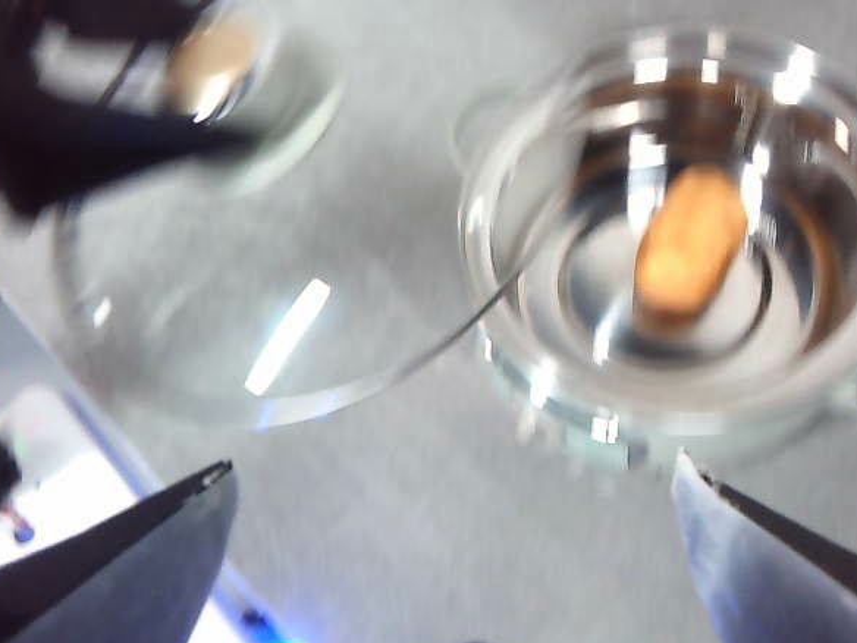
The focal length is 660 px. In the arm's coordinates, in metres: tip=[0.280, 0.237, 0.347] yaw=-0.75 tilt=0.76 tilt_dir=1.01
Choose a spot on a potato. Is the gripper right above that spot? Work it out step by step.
Potato: pixel (693, 245)
Going straight down, the gripper lands at: (550, 570)
Error right in the image ≈ 0.095 m
Error up in the image ≈ 0.173 m
Image right, in the arm's axes = (cos(yaw), sin(yaw)) = (cos(-0.75), sin(-0.75)) = (0.732, -0.682)
Image up, in the arm's axes = (-sin(yaw), cos(yaw)) = (0.682, 0.732)
Move = error right × image right + error up × image up = 0.095 × (0.732, -0.682) + 0.173 × (0.682, 0.732) = (0.188, 0.062) m
Target = tip + move = (0.280, 0.237) + (0.188, 0.062) = (0.468, 0.299) m
Length of the move = √(0.188² + 0.062²) = 0.198 m
Lined up (within 0.02 m)? 0.198 ≥ 0.02, so no
